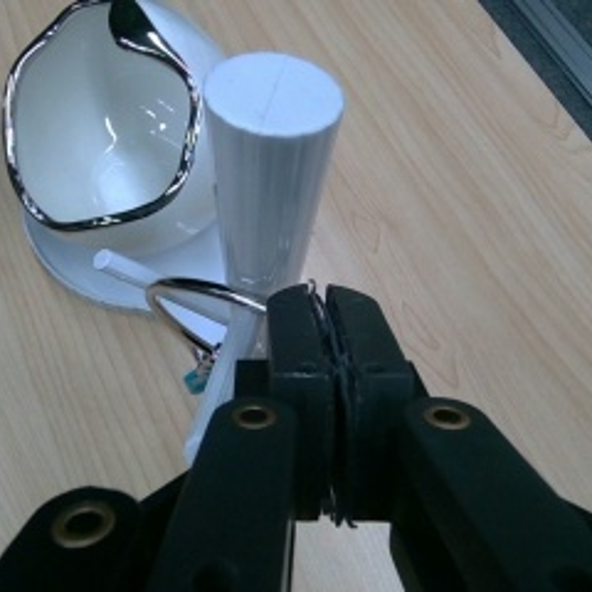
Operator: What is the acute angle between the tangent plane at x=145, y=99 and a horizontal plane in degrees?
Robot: approximately 60°
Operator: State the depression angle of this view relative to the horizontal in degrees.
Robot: approximately 70°
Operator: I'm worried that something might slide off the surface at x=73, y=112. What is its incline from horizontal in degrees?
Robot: approximately 57°
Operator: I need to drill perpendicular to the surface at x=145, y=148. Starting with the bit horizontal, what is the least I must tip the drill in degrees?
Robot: approximately 51°
